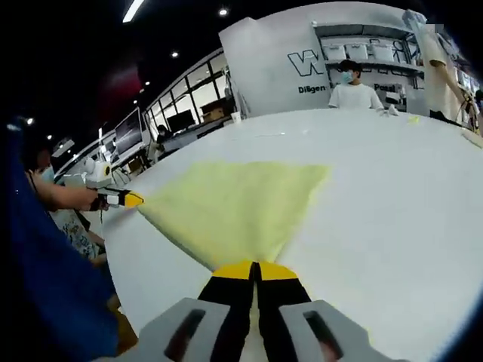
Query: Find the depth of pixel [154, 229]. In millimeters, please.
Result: ~224 mm
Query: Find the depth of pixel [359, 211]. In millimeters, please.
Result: ~145 mm
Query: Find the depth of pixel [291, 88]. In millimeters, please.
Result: ~2296 mm
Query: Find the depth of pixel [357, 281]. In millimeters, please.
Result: ~87 mm
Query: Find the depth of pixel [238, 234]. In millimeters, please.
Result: ~165 mm
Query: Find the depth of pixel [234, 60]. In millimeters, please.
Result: ~2262 mm
